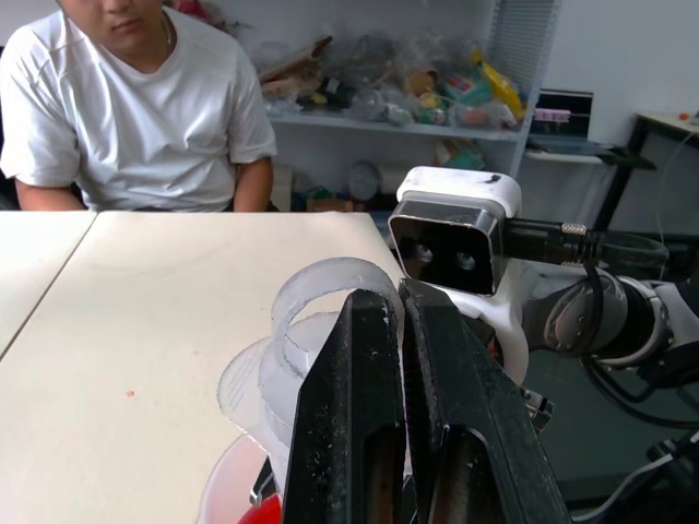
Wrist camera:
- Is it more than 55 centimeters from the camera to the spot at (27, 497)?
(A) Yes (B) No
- B
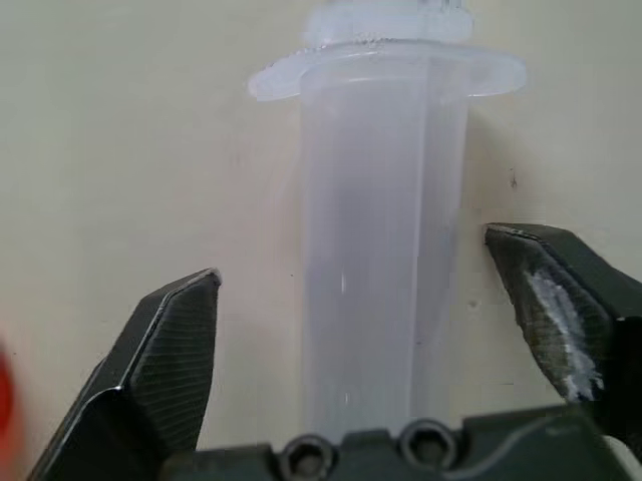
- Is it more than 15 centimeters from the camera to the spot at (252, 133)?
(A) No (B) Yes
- A
